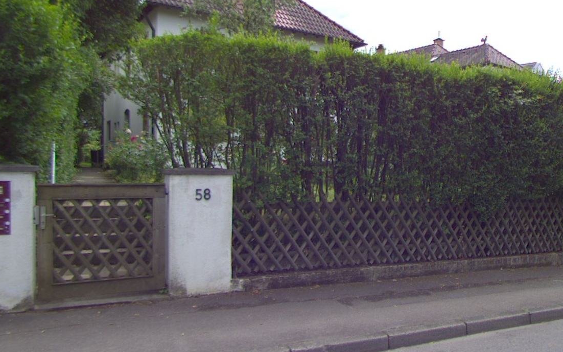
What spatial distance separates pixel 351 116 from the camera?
6336 millimetres

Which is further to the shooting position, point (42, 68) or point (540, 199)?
point (540, 199)

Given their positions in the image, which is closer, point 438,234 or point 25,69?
point 25,69

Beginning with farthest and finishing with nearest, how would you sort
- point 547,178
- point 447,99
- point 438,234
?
point 547,178 > point 438,234 > point 447,99

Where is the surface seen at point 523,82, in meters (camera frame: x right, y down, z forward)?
(3.87, -1.44, 7.63)

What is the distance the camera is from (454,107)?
7170mm

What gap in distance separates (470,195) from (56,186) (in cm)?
673

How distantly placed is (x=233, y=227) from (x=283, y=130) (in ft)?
4.20

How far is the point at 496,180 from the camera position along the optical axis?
7.86 m

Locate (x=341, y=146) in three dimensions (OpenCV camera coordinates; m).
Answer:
(0.79, -0.36, 6.48)

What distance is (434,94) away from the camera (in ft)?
21.9

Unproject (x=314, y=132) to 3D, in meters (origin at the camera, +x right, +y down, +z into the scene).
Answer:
(0.51, -0.62, 7.56)

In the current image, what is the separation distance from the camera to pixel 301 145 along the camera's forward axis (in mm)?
6471

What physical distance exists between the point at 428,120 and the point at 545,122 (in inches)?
76.3

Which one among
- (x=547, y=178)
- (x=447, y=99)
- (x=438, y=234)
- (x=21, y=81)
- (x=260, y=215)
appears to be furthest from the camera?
(x=547, y=178)

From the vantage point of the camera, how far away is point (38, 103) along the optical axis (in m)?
5.50

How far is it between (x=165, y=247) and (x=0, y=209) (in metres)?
1.57

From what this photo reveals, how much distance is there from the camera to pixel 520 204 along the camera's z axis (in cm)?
808

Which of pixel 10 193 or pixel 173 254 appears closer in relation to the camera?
pixel 10 193

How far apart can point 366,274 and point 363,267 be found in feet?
0.48

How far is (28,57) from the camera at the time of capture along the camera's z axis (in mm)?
5370

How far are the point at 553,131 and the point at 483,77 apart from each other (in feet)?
6.44

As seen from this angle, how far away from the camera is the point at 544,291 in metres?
6.87
